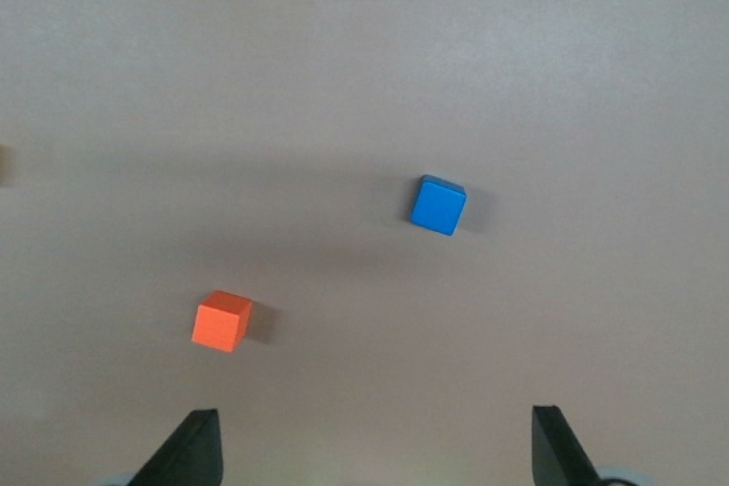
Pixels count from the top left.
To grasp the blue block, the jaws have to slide right.
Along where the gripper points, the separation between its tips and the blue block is 16 in.
